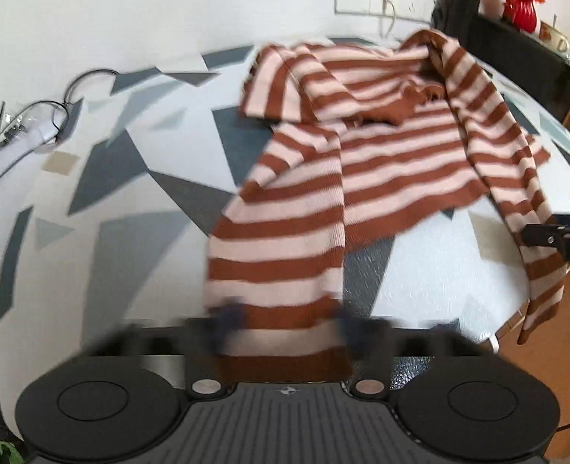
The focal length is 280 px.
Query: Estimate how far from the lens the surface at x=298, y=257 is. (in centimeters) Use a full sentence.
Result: The surface at x=298, y=257 lies at roughly 17.3 cm from the camera.
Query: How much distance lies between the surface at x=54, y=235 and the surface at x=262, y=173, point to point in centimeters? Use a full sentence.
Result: Measured point to point, the surface at x=54, y=235 and the surface at x=262, y=173 are 20.0 cm apart.
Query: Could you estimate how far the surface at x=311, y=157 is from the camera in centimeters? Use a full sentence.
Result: The surface at x=311, y=157 has a depth from the camera of 22.7 cm.
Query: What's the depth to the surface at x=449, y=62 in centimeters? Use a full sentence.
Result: The estimated depth of the surface at x=449, y=62 from the camera is 28.8 cm.
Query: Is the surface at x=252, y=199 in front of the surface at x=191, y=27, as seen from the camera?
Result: Yes.
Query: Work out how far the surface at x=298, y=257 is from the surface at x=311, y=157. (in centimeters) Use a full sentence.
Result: The 3D distance between the surface at x=298, y=257 and the surface at x=311, y=157 comes to 9.6 cm.
